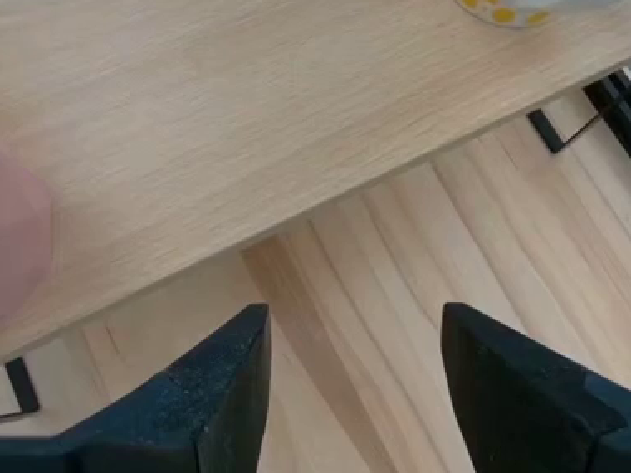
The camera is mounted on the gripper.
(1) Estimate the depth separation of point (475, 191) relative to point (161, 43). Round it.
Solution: 0.13 m
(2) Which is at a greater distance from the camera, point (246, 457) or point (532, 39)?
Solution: point (532, 39)
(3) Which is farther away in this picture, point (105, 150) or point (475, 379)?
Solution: point (105, 150)
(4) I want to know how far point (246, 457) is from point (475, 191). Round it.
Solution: 0.32 m
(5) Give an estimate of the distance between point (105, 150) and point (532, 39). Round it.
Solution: 0.19 m
